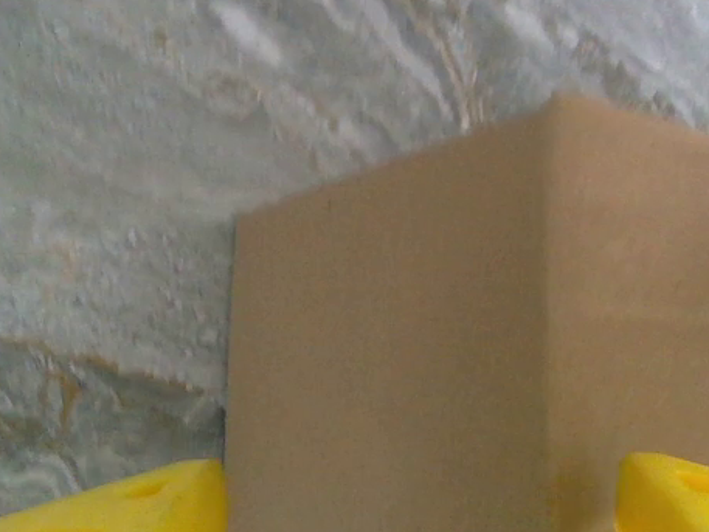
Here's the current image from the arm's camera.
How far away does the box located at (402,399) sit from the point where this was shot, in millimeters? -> 130 millimeters
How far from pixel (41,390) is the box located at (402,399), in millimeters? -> 135 millimeters
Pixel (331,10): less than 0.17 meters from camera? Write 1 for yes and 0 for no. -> 0
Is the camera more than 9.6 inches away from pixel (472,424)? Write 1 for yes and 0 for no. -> 0
